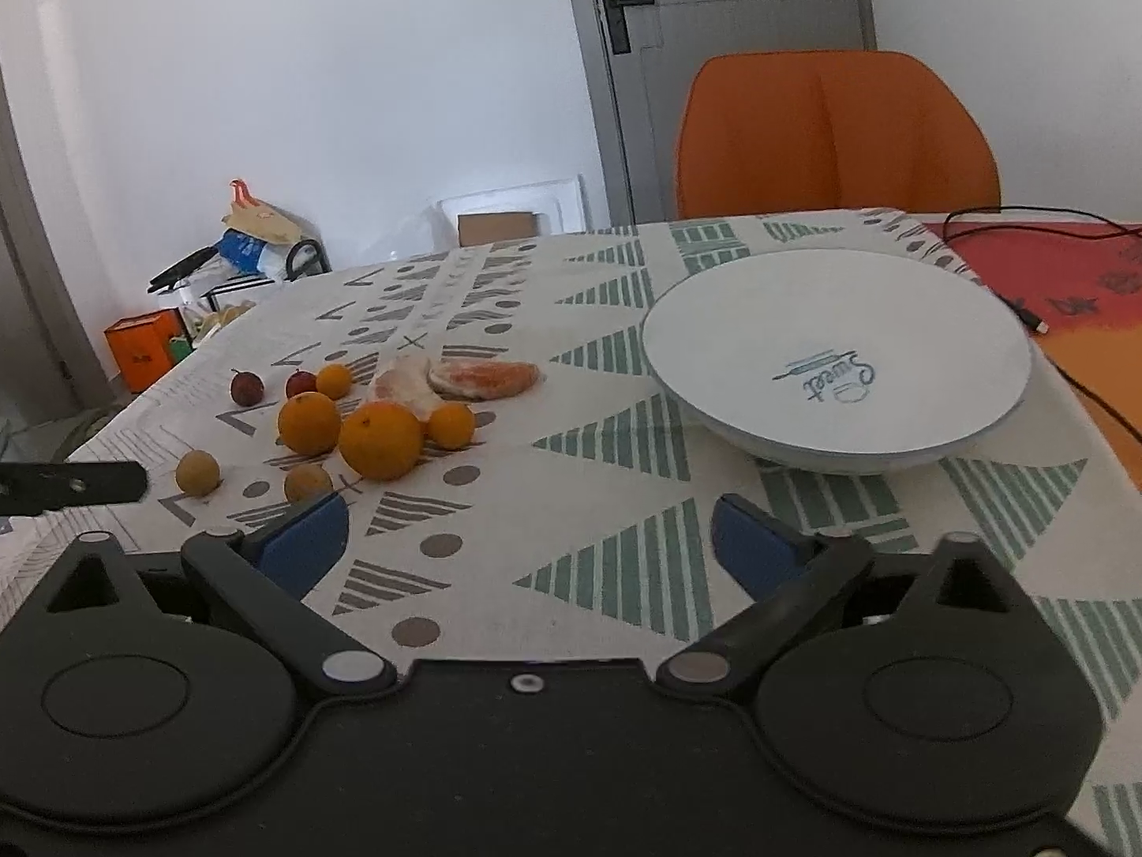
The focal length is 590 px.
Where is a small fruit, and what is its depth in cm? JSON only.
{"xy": [451, 427], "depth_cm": 29.6}
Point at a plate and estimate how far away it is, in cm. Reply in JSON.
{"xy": [833, 359], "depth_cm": 29.1}
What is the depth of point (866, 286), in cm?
31.5
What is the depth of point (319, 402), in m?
0.320
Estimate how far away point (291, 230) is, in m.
1.823
